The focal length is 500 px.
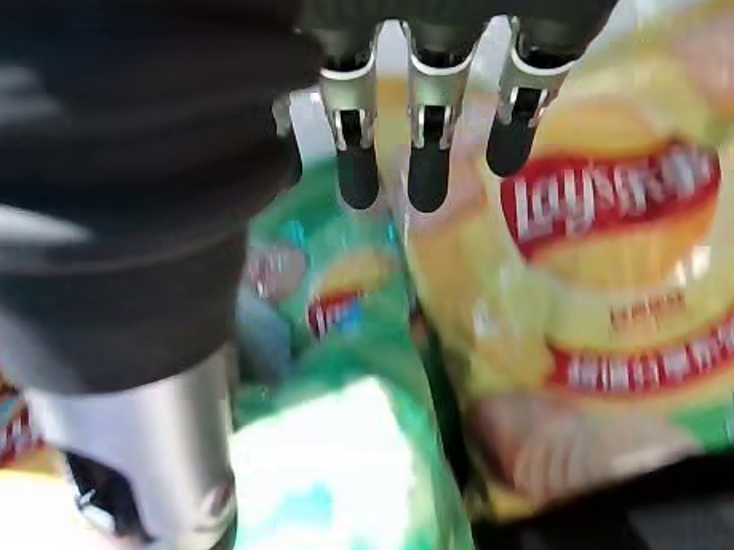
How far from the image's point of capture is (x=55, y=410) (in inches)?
2.44

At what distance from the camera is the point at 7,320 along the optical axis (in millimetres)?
53

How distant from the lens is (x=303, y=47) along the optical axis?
0.196 feet

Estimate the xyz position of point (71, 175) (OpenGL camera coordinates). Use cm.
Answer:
(-2.7, 0.9, -4.6)

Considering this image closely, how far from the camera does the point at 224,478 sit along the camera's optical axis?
0.079 metres

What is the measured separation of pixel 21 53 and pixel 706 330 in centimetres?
27.5

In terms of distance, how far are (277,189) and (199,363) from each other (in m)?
0.025

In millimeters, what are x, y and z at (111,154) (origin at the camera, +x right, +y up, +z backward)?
(-23, 11, -46)

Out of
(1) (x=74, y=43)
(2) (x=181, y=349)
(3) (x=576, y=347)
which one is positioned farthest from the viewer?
(3) (x=576, y=347)

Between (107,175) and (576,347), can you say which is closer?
(107,175)

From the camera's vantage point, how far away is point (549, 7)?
7.9 centimetres

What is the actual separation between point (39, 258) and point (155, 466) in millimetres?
35

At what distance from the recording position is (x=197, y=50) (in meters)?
0.048

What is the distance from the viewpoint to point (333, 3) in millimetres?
75

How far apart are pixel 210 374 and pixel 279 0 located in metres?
0.046

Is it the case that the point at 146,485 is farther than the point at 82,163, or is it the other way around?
the point at 146,485

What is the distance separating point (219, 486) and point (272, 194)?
0.048m

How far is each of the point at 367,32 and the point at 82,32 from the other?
2.81 inches

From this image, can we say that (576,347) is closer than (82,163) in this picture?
No

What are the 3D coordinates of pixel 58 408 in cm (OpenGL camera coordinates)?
(-3.8, -1.7, -6.2)

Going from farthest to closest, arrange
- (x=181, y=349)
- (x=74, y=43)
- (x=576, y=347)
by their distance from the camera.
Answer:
(x=576, y=347)
(x=181, y=349)
(x=74, y=43)

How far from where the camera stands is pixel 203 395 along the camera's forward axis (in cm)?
6.9

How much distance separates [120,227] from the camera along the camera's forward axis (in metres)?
0.049
